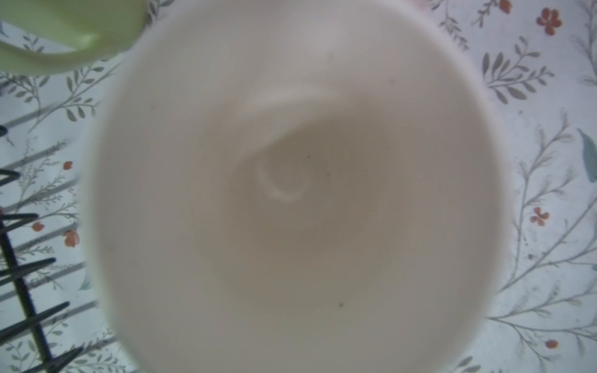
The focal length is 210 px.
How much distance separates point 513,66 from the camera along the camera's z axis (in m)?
0.144

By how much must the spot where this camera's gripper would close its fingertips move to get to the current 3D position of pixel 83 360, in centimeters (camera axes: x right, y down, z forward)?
(-14.7, 6.4, 4.9)

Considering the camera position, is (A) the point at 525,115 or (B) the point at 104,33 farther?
(A) the point at 525,115

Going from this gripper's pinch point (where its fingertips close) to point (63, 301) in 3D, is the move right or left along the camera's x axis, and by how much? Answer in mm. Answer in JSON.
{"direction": "left", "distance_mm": 162}

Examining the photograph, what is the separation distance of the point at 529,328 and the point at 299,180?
184 millimetres

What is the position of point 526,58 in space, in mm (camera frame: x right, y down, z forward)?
(159, -80, 144)

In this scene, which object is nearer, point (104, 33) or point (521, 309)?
point (104, 33)

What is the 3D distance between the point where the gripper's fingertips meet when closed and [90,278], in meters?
0.152

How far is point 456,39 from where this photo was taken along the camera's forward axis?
14.4cm

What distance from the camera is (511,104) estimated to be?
14.4cm

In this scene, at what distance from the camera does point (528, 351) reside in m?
0.143

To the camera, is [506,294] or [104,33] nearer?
[104,33]

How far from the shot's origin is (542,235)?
0.469 ft

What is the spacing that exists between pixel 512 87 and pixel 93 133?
0.293 m

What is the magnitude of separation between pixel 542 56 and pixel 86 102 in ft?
1.046

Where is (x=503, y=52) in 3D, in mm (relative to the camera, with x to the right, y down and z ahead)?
(144, -84, 144)

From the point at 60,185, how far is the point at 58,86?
65 mm

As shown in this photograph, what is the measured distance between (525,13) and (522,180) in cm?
10.8

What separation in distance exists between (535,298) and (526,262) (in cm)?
2.4

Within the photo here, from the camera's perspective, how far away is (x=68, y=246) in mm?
145

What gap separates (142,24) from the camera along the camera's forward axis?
0.143 m

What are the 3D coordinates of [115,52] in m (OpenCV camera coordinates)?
(-0.122, -0.082, 0.140)

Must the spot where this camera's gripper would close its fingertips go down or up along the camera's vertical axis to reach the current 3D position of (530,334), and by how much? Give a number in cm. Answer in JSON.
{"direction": "down", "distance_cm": 4.6}

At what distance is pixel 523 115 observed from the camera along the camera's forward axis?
0.143 meters

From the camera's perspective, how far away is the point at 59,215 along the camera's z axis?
146 mm
